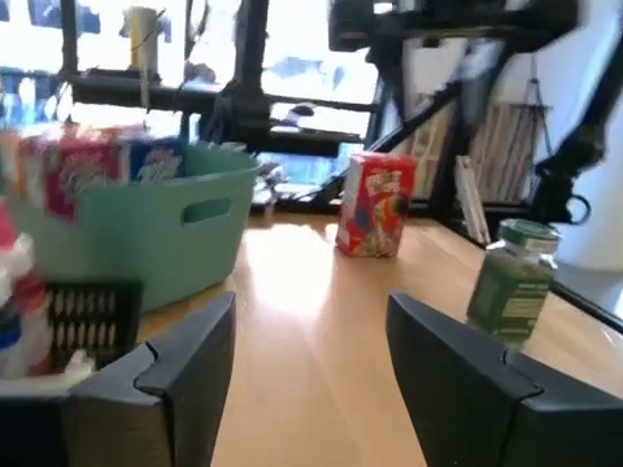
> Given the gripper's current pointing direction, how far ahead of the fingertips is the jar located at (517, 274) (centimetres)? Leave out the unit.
21.7
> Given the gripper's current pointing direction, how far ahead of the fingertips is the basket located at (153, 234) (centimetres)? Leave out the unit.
20.5
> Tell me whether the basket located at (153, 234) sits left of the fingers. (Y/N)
Y
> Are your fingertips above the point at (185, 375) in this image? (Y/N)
Y
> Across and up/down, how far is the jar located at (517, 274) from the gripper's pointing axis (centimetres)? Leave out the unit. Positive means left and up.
[-19.1, -9.0]
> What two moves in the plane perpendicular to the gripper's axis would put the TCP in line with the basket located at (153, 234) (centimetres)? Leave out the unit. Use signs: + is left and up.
[10.0, -5.1]
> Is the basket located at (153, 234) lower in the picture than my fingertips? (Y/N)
N
